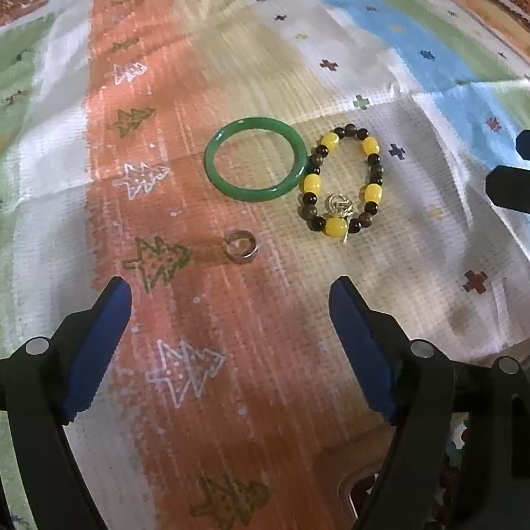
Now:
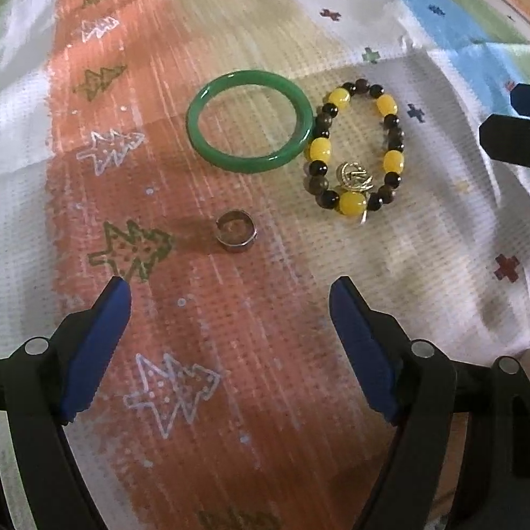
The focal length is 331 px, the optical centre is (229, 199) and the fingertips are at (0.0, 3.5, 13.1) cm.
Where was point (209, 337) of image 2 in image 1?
[217, 328]
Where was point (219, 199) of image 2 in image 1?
[229, 221]
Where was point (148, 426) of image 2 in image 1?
[163, 397]
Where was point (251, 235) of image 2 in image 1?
[254, 250]
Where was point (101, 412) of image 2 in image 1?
[126, 384]
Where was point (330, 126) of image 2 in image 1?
[321, 164]
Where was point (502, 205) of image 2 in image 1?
[474, 228]
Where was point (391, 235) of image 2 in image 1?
[368, 253]
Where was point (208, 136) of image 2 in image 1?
[222, 171]
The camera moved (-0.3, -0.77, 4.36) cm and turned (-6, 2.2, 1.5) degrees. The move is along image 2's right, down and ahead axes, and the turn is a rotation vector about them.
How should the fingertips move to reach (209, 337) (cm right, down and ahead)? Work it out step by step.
Match in image 1: (217, 328)
Lens distortion: small
Without the rotation = (217, 328) rotated by (6, -2.2, -1.5) degrees = (208, 290)
Parallax in y = 290 - 337 = -47 px
Pixels from centre = 290 - 199 = 91 px
Depth = (focal length * move down - pixels from centre * move ahead) / parallax = (331 * (-0.77) - 91 * 4.36) / (-47) = (-254.87 - 396.76) / (-47) = -651.63 / (-47) = 13.9 cm
Right of the camera ~ -0.9 cm
Down from the camera ~ 6.2 cm
From the fingertips = (right, down, depth) - fingertips = (-0.9, 6.2, 13.9) - (0.0, 3.5, 13.1) = (-0.9, 2.7, 0.8) cm
Between the fingers? no
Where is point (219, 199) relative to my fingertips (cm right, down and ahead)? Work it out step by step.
Match in image 1: (229, 221)
Lens distortion: too large to triangulate
Depth by eye ~ 17.0 cm
Right of the camera = (x - centre x) * depth / focal length = (219 - 229) * 17.0 / 331 = -0.5 cm
Down from the camera = (y - centre y) * depth / focal length = (199 - 199) * 17.0 / 331 = 0.0 cm
From the fingertips = (right, down, depth) - fingertips = (-0.5, 0.0, 17.0) - (0.0, 3.5, 13.1) = (-0.5, -3.5, 3.9) cm
Between the fingers? no
